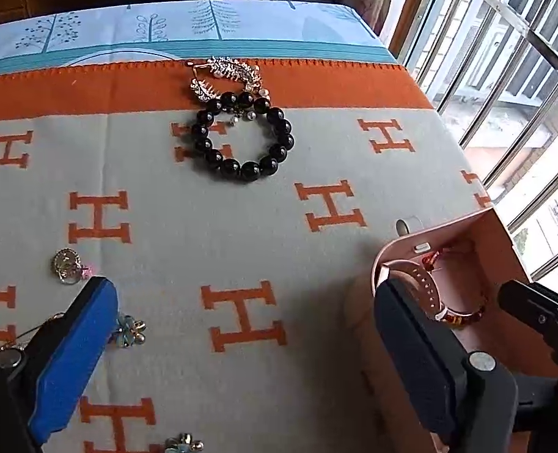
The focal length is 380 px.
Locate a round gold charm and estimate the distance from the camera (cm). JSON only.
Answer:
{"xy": [68, 265], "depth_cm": 21.9}

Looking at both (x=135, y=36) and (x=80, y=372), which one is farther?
(x=135, y=36)

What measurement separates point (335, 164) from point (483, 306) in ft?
0.56

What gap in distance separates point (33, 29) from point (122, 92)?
0.674 ft

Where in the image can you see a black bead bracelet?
[244, 139]

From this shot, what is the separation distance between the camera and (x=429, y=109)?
380mm

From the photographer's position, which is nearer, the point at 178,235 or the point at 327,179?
the point at 178,235

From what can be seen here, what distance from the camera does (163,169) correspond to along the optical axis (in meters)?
0.28

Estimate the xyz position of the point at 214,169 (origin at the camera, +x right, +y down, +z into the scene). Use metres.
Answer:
(-0.049, -0.044, 0.285)

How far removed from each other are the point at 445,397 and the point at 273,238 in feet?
0.66

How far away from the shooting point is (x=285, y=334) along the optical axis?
230 mm

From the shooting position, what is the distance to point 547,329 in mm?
163

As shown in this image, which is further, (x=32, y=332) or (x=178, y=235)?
(x=178, y=235)

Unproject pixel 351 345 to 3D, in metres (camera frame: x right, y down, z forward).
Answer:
(0.047, 0.078, 0.233)

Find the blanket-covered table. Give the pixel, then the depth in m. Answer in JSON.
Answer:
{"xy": [183, 258], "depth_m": 0.243}

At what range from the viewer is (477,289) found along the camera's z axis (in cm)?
26.6

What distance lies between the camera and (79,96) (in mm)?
300

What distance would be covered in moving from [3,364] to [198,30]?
417 mm

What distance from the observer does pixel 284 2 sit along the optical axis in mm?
462

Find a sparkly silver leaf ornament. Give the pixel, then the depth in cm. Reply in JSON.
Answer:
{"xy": [223, 65], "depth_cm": 34.2}

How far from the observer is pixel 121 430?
0.18m
